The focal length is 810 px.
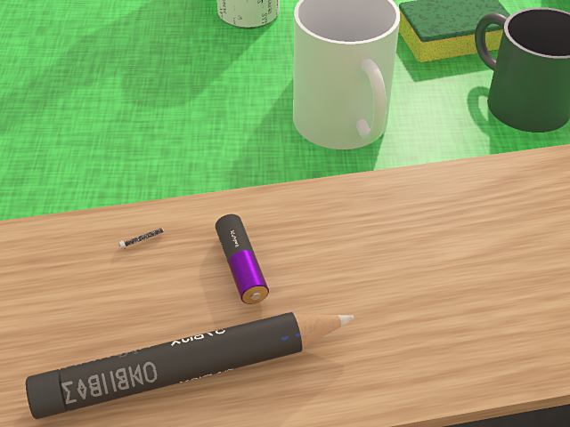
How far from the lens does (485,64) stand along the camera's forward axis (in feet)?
2.553

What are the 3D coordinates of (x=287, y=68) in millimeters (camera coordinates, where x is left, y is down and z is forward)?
(-2, -143, 804)

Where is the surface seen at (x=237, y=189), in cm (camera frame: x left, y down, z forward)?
(2.7, -1.3, 45.5)

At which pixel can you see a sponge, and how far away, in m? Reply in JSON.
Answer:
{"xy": [447, 27], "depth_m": 0.800}

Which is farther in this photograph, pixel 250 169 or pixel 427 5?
pixel 427 5

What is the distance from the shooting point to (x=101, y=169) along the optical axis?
0.704 meters

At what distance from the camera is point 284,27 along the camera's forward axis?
2.803ft

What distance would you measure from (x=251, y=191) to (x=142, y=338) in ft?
0.362

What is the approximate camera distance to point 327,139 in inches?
28.20

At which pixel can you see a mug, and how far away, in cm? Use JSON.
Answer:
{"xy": [525, 74], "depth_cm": 70.0}

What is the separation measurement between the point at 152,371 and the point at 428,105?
485 mm

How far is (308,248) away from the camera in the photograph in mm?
425

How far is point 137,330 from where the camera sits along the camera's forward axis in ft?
1.277

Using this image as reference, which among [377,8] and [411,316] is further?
[377,8]

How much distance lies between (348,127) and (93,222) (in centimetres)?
32.0

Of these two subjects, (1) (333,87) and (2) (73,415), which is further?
(1) (333,87)

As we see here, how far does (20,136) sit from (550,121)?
478 millimetres

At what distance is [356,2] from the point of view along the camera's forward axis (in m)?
0.708

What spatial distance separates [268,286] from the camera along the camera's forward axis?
16.05 inches
